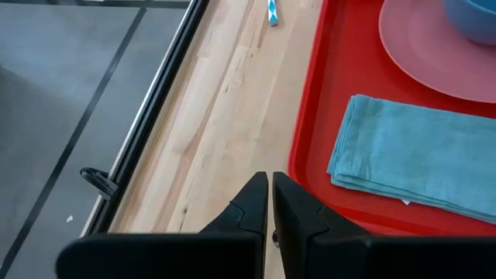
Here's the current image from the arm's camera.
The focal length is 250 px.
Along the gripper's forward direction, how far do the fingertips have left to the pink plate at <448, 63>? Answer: About 24.9 centimeters along the axis.
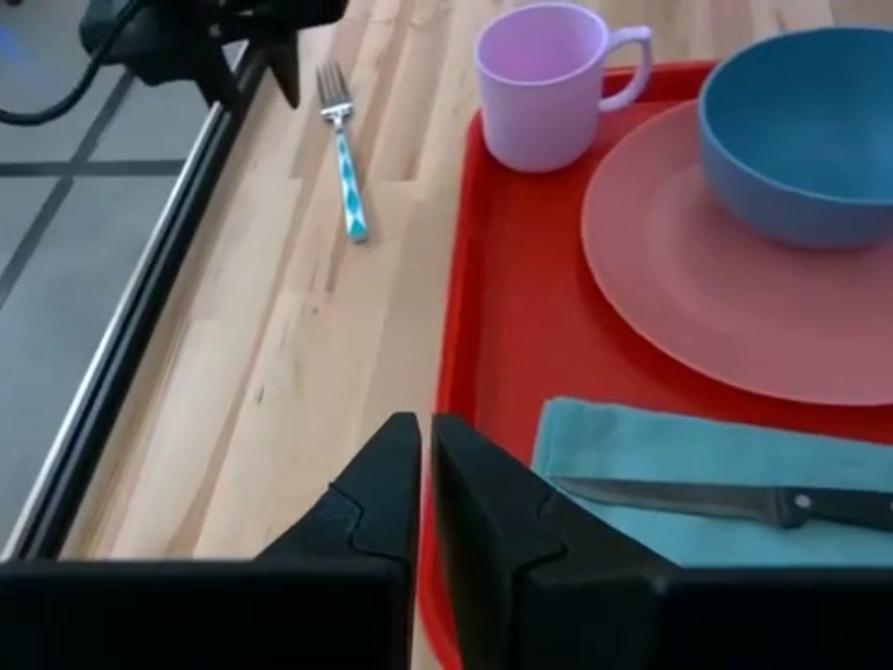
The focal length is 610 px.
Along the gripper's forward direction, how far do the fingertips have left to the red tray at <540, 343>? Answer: About 27.1 centimeters along the axis.
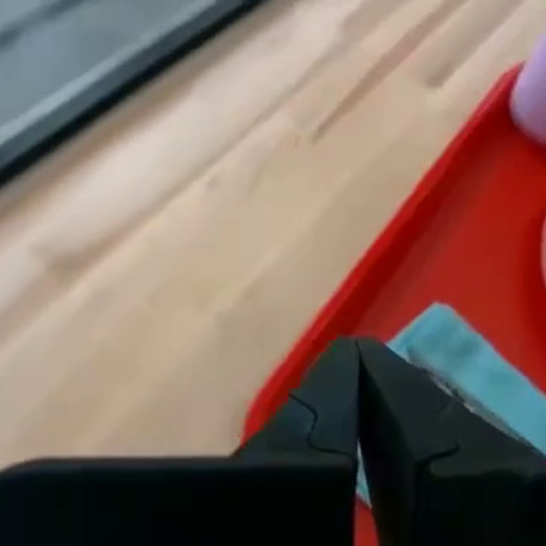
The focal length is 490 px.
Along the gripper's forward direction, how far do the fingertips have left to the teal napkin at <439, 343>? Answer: About 18.1 centimeters along the axis.
